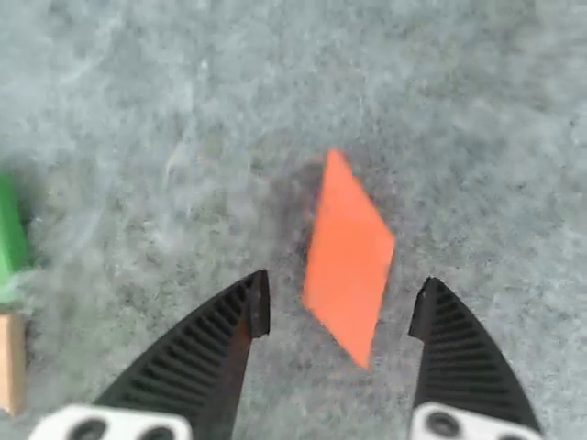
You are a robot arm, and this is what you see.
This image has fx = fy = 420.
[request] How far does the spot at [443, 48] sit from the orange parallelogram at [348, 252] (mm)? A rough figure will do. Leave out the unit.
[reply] 71
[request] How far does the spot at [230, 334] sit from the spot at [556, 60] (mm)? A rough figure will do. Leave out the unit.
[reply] 136
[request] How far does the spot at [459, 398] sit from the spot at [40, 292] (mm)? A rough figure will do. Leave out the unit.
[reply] 124
